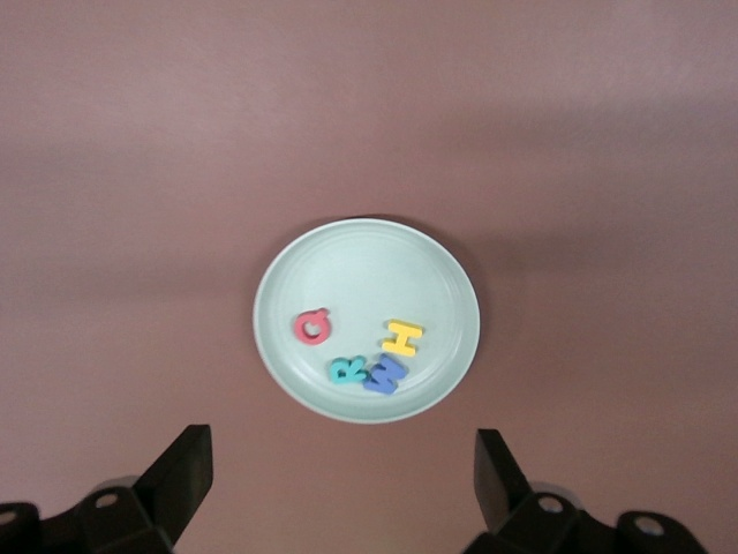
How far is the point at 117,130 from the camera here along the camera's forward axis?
1.202 feet

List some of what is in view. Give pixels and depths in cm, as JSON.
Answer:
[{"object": "mint green plate", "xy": [366, 321], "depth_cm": 41.8}]

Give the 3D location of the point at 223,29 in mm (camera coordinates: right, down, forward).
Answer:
(-114, -193, 338)

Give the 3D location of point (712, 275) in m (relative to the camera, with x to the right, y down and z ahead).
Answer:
(0.305, -0.006, 0.398)

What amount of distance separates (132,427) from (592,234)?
49.6 centimetres

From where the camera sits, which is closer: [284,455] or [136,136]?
[136,136]

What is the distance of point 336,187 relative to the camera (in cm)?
37.9

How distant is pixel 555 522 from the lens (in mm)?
98

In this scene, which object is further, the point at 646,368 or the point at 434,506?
the point at 434,506

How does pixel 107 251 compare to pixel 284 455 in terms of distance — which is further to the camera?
pixel 284 455

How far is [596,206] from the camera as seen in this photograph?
1.242 ft

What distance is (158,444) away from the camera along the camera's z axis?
480 mm

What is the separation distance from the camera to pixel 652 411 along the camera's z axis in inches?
17.69

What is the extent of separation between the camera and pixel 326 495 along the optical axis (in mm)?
499

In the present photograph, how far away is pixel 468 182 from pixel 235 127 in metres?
0.197

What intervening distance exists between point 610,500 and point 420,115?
457 mm

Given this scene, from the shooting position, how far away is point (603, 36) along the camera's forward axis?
1.095ft

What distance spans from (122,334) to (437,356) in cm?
30.6
